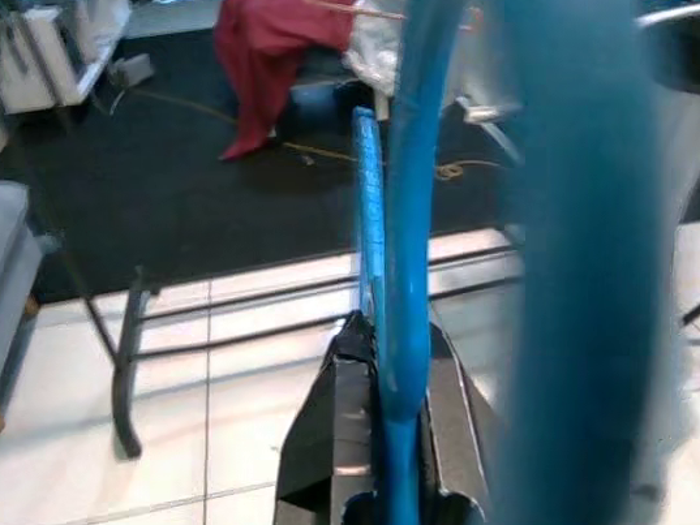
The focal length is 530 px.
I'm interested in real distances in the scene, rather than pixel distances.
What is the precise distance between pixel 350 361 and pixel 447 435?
0.02 meters

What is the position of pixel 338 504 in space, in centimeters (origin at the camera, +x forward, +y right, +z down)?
(6.1, -0.1, 2.8)

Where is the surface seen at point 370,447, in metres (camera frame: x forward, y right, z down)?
(0.067, 0.003, 0.023)

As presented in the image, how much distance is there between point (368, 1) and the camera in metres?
0.90

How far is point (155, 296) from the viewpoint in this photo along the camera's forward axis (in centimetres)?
125.7

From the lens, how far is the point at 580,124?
0.05 metres

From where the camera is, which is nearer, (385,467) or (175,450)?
(385,467)

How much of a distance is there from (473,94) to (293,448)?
2.793 feet

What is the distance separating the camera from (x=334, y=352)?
0.08 metres

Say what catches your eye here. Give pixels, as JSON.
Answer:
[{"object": "thin blue plastic hanger", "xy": [548, 263]}]

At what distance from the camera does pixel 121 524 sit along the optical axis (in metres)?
0.85

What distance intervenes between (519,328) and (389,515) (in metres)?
0.03

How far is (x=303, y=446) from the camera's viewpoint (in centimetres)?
7.0

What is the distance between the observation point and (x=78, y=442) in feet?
3.16

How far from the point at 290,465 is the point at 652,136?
5.5cm

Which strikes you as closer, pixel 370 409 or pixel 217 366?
pixel 370 409

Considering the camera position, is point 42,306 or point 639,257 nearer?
point 639,257

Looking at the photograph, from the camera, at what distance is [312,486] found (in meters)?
0.06
